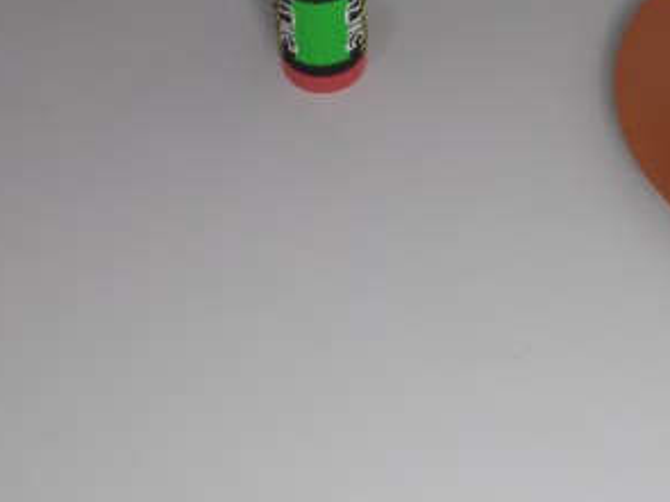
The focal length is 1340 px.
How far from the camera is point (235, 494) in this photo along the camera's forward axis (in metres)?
0.68

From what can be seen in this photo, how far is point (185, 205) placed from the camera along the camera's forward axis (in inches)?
30.26

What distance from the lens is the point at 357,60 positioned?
0.80 m

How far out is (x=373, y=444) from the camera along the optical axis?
2.259ft

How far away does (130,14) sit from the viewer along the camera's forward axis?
2.765 ft

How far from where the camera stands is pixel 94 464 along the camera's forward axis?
688mm

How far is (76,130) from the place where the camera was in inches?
31.43

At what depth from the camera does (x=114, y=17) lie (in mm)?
842

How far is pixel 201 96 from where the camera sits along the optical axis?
809mm
